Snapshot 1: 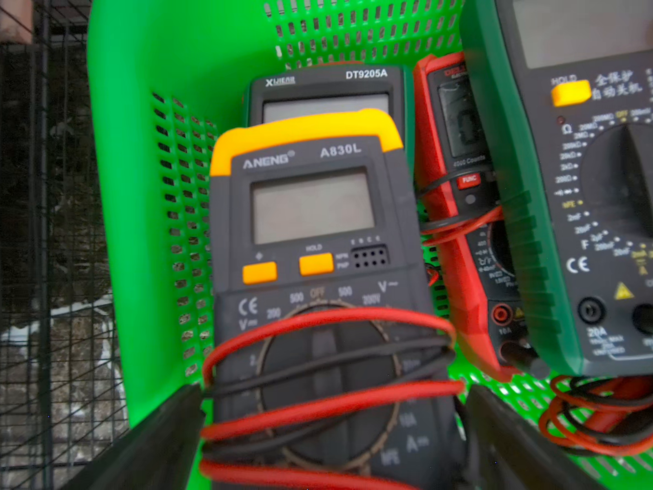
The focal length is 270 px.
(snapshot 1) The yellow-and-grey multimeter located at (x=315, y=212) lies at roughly 9 cm from the camera.
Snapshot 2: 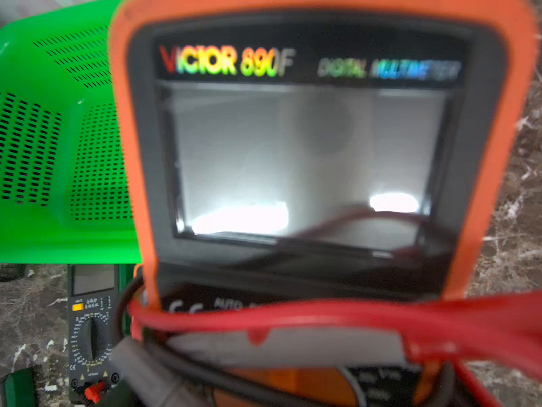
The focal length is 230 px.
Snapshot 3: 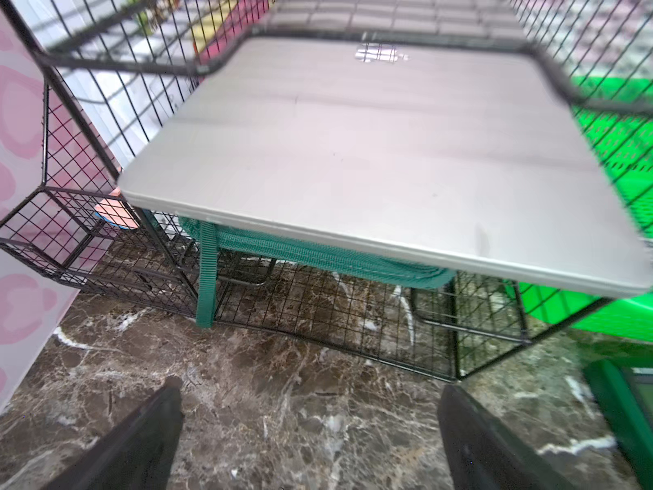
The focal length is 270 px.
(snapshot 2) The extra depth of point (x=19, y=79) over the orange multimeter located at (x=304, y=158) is 27 cm.
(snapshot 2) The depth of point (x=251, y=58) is 5 cm.
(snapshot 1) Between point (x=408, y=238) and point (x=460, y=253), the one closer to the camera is point (x=408, y=238).
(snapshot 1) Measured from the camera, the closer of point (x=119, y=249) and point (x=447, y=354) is point (x=447, y=354).
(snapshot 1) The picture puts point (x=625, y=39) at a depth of 11 cm.
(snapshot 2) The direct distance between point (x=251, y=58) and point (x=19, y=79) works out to 44 cm.
